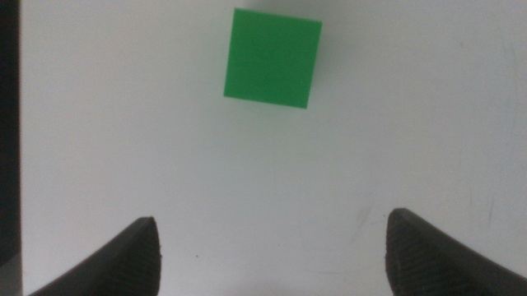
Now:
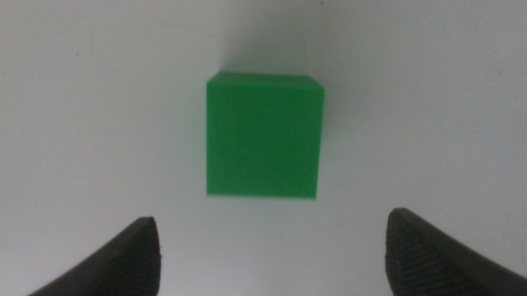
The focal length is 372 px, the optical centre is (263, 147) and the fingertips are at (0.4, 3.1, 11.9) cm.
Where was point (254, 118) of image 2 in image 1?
[266, 40]
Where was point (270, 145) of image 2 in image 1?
[276, 62]
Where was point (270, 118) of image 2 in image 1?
[278, 41]
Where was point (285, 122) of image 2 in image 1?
[289, 44]
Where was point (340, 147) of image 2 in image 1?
[331, 91]
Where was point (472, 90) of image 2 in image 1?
[438, 54]
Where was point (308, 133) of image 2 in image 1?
[305, 55]
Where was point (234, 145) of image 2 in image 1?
[249, 60]
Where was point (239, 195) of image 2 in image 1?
[248, 100]
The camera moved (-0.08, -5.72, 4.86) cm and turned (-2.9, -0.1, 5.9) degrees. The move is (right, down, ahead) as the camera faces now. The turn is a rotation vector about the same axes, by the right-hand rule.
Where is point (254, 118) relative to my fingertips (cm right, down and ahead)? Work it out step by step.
Match in image 1: (266, 40)
Lens distortion: small
With the camera's turn undone = (266, 40) rotated by (2.9, 0.1, -5.9) degrees = (255, 20)
Disparity in y = 20 - 118 = -98 px
Pixels from centre = 20 - 147 = -127 px
Depth = (focal length * move down - pixels from centre * move ahead) / disparity = (372 * (-5.72) - (-127) * 4.86) / (-98) = (-2127.84 - (-617.22)) / (-98) = -1510.62 / (-98) = 15.4 cm
Right of the camera = (x - centre x) * depth / focal length = (254 - 263) * 15.4 / 372 = -0.4 cm
Down from the camera = (y - centre y) * depth / focal length = (118 - 147) * 15.4 / 372 = -1.2 cm
From the fingertips = (right, down, depth) - fingertips = (-0.4, -1.2, 15.4) - (0.4, 3.1, 11.9) = (-0.8, -4.3, 3.5) cm
Between the fingers? no
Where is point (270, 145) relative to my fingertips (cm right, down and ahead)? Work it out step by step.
Match in image 1: (276, 62)
Lens distortion: small
With the camera's turn undone = (276, 62) rotated by (2.9, 0.1, -5.9) degrees = (267, 41)
Disparity in y = 41 - 145 = -104 px
Pixels from centre = 41 - 147 = -106 px
Depth = (focal length * move down - pixels from centre * move ahead) / disparity = (372 * (-5.72) - (-106) * 4.86) / (-104) = (-2127.84 - (-515.16)) / (-104) = -1612.68 / (-104) = 15.5 cm
Right of the camera = (x - centre x) * depth / focal length = (270 - 263) * 15.5 / 372 = 0.3 cm
Down from the camera = (y - centre y) * depth / focal length = (145 - 147) * 15.5 / 372 = -0.1 cm
From the fingertips = (right, down, depth) - fingertips = (0.3, -0.1, 15.5) - (0.4, 3.1, 11.9) = (-0.1, -3.2, 3.6) cm
Between the fingers? no
